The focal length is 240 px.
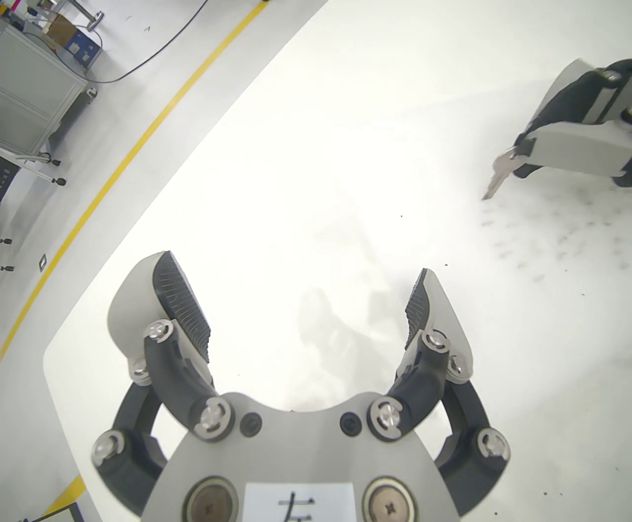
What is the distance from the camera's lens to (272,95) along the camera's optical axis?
30.5cm

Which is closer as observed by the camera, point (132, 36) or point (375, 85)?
point (375, 85)

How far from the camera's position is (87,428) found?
1.006ft

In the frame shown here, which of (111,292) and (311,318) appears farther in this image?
(111,292)

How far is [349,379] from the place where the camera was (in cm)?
21.5

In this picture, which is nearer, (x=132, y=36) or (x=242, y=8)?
(x=242, y=8)

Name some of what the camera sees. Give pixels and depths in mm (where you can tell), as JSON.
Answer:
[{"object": "key", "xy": [497, 177]}, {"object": "table", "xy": [316, 148], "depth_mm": 268}]

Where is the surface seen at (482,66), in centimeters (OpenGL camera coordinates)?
(17.9, 19.9, -22.3)

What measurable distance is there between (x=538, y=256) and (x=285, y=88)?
0.332 metres

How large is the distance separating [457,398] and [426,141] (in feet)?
0.765

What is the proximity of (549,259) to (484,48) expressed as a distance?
227 mm

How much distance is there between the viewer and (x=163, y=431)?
267mm

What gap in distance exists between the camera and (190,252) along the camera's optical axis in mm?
300

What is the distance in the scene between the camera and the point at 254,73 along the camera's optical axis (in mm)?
1325

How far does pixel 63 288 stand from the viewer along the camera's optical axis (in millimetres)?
1610

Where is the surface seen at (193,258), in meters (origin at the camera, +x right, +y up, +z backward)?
(-0.144, 0.004, -0.297)

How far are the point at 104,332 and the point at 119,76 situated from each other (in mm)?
2772

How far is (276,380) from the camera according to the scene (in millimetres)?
236
